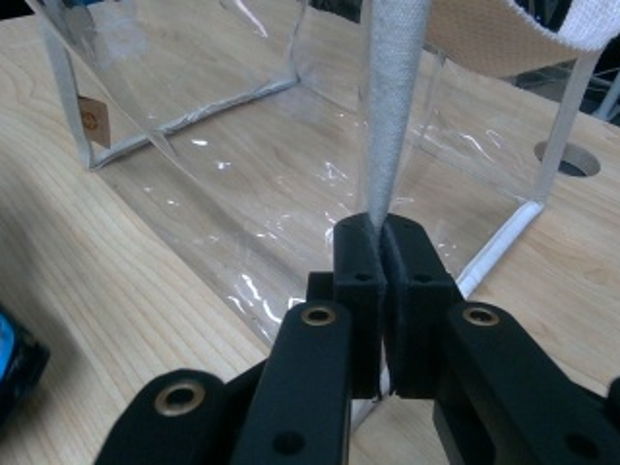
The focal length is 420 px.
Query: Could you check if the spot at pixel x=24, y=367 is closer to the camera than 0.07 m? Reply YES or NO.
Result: NO
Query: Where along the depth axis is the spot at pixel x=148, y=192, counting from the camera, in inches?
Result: roughly 11.0 in
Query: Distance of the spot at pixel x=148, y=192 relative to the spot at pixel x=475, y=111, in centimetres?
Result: roughly 28.1 cm
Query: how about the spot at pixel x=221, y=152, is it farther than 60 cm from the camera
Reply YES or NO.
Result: NO
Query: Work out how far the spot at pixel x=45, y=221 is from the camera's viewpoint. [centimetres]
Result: roughly 26.0 cm
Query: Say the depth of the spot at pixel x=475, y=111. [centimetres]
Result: roughly 36.8 cm
